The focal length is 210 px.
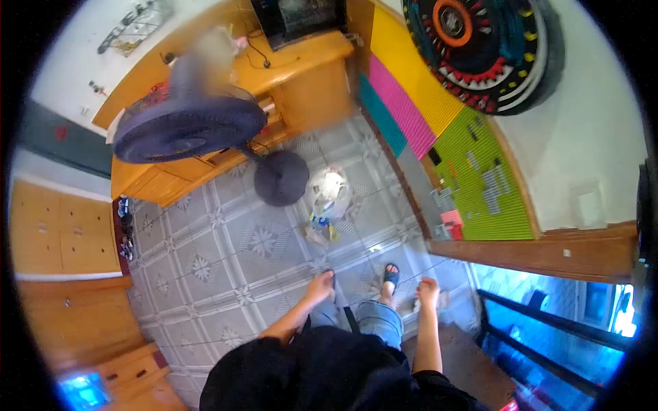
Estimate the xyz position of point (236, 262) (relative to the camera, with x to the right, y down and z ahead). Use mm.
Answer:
(-669, 358, 1334)

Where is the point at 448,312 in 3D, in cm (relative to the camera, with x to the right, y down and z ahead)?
(78.2, 68.3, 114.6)

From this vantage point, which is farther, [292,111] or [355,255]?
[355,255]

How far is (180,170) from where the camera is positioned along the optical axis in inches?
49.65

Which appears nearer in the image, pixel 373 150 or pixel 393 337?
pixel 393 337

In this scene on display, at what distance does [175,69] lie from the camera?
370mm

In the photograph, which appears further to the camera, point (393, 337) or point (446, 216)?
point (446, 216)

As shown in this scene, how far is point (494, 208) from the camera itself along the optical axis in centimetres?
49.4

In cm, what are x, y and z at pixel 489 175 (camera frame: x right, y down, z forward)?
(44.7, -10.4, 47.6)

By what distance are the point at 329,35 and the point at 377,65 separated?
314mm

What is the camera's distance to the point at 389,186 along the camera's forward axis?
1.336m

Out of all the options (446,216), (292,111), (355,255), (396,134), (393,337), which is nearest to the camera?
(393,337)

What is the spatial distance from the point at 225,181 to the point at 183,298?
1.028 metres

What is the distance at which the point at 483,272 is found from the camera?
4.029 feet

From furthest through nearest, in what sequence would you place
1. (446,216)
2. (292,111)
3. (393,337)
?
(292,111), (446,216), (393,337)

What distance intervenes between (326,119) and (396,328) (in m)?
1.220

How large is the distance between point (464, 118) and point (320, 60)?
2.308 ft

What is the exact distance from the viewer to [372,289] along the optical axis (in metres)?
1.245

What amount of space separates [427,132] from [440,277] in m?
0.960

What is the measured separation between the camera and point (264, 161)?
1369mm

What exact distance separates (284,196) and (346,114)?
26.33 inches

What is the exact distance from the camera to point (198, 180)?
4.513 feet

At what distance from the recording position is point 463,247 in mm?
757
